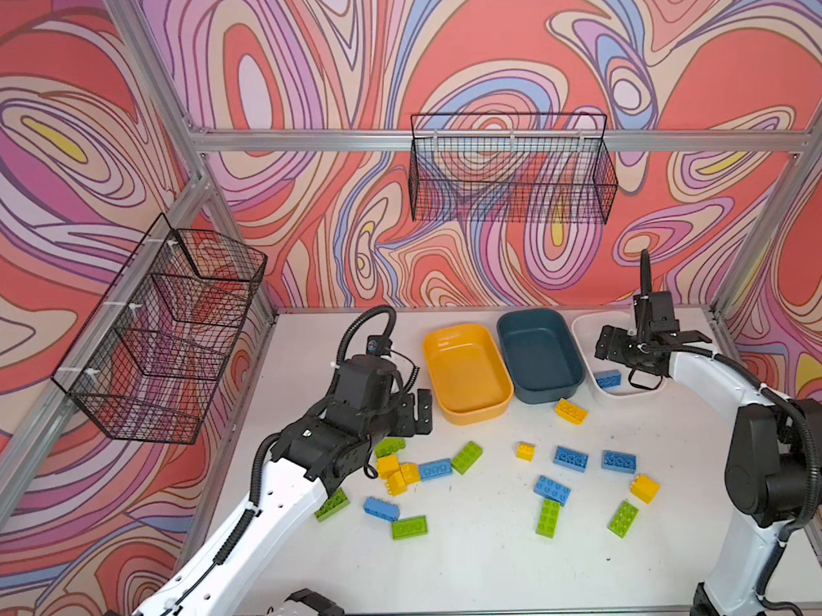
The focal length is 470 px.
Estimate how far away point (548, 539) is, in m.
0.857
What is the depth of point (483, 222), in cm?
111.3
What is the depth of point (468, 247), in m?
1.154
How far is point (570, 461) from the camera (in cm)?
95.0
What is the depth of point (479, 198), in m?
1.061
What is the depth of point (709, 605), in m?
0.663
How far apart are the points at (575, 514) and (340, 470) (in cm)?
53.8
